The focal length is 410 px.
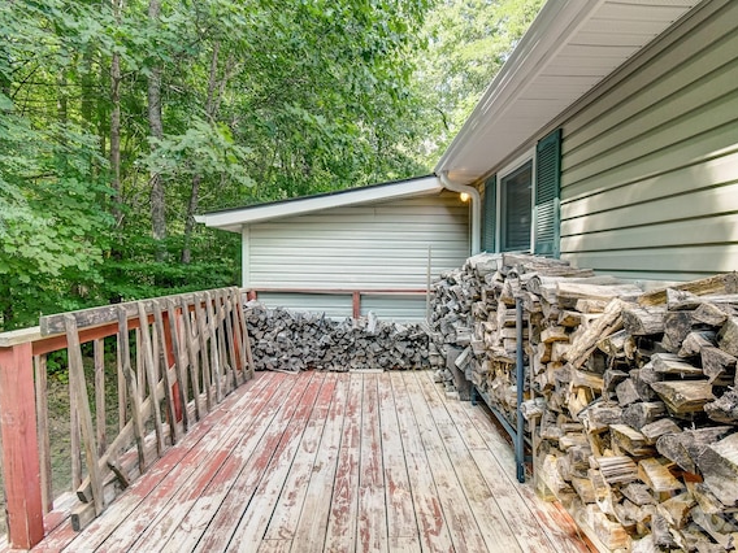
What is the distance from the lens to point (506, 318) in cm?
300

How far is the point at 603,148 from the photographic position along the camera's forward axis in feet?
9.31

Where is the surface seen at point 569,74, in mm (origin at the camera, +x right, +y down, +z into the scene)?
(1356, -1363, 2727)

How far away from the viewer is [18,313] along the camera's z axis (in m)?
5.29

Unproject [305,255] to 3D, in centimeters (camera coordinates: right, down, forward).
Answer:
(-101, -34, 653)

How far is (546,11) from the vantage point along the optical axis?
81.7 inches

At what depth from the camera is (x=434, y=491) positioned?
8.31ft

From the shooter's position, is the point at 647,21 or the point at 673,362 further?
the point at 647,21

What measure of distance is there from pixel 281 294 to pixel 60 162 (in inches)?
134

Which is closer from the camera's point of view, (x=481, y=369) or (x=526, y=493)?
(x=526, y=493)

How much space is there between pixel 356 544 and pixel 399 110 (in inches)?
316

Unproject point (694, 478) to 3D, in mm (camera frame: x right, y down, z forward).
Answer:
(1074, 666, 1330)

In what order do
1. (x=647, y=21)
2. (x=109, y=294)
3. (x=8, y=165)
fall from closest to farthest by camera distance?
(x=647, y=21) < (x=8, y=165) < (x=109, y=294)

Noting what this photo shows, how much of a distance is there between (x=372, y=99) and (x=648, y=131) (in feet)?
21.4

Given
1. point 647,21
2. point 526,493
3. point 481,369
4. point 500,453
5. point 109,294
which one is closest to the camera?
point 647,21

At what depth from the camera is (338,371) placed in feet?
18.5

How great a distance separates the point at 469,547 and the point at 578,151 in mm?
2866

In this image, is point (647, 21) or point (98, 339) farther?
point (98, 339)

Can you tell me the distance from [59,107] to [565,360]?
956cm

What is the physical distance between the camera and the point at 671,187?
220 cm

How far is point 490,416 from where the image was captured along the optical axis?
3.88 metres

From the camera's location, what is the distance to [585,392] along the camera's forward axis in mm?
1963

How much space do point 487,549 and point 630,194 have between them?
7.30 ft
